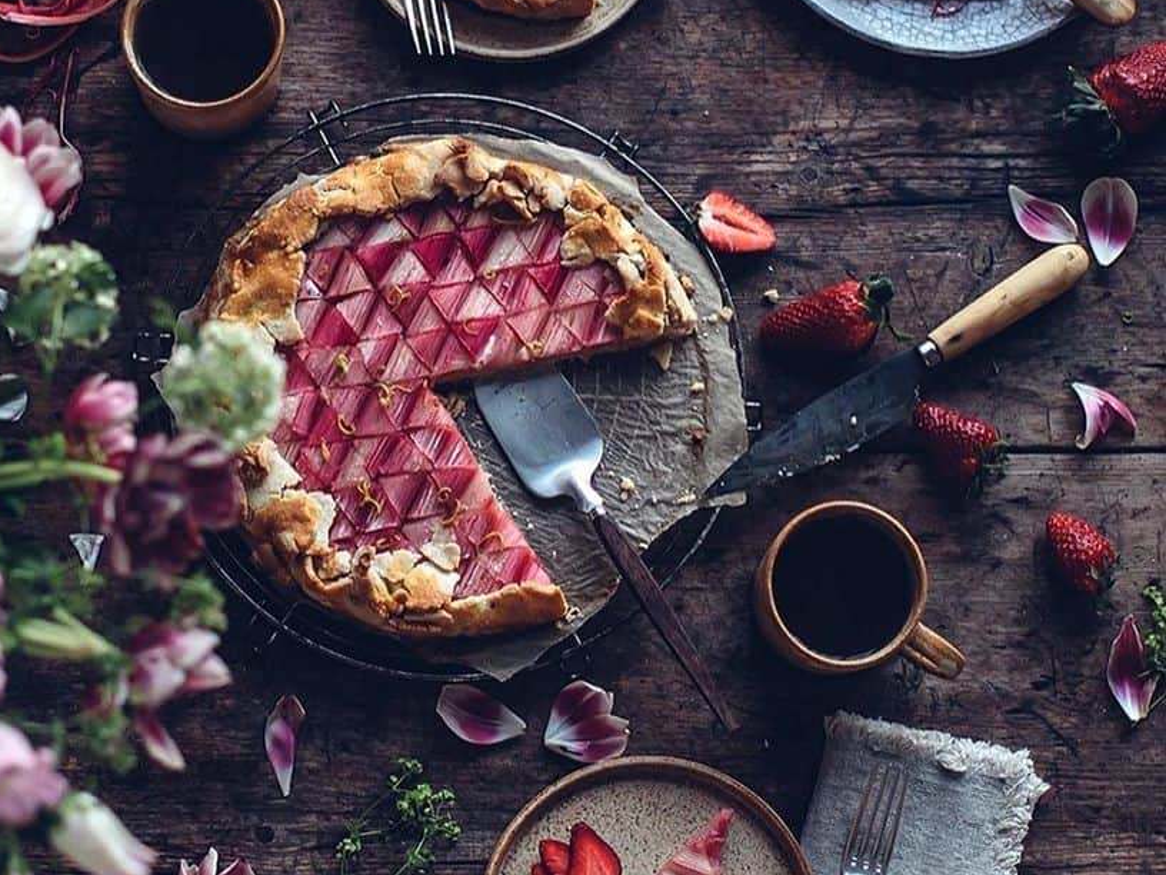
(1) Tell me if the golden pie crust near [275, 298] would slide into a 20 centimeters opening without touching the sides.
Solution: no
(2) Tell me if the parchment paper near [630, 422] would slide into a 18 centimeters opening without touching the sides.
Solution: no
(3) please estimate depth for the parchment paper near [630, 422]
Answer in cm. Digits only.
Solution: 147
